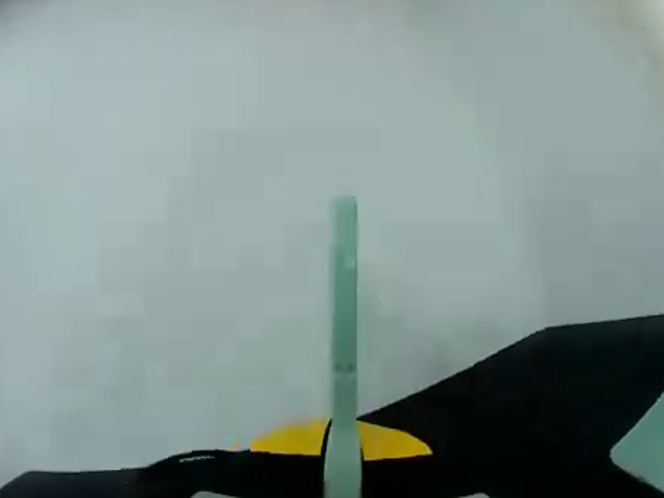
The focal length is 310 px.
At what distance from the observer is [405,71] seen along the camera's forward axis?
2.206ft

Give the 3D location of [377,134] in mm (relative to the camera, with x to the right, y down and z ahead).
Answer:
(89, -230, 590)

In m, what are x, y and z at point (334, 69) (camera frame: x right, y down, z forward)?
(0.003, -0.394, 0.601)

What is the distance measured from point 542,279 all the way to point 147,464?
91.6 cm

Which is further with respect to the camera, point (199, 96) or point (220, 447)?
point (199, 96)

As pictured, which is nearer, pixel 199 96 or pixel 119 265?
pixel 119 265

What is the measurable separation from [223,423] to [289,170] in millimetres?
416

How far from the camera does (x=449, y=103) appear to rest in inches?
27.37

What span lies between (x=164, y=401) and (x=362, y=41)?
857mm

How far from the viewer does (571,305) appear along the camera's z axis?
57.0 cm

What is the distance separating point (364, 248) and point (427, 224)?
14.8 cm

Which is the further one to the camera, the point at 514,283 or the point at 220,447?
the point at 514,283

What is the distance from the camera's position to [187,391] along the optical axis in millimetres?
382

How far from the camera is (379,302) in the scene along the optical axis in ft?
1.672

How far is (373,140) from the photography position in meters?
0.584

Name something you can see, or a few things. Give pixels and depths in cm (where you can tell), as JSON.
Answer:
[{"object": "black tabletop", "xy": [510, 417], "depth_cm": 28.4}, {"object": "broom", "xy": [342, 358]}, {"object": "white wall", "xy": [186, 198], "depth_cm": 44.5}]

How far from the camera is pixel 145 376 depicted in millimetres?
365

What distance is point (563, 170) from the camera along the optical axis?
0.553m
